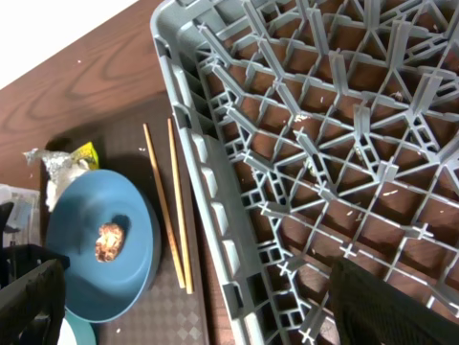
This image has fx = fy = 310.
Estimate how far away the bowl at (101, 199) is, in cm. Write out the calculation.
Physical size ≈ 19.6 cm
Edge pixels: (82, 175), (126, 310)
Size in the image = √((126 - 82)² + (310 - 175)²) = 142 px
Depth = focal length · physical size / size in the image = 310 · 19.6 / 142 = 42.8 cm
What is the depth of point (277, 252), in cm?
34.4
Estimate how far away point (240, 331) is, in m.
0.262
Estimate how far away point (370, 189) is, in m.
0.312
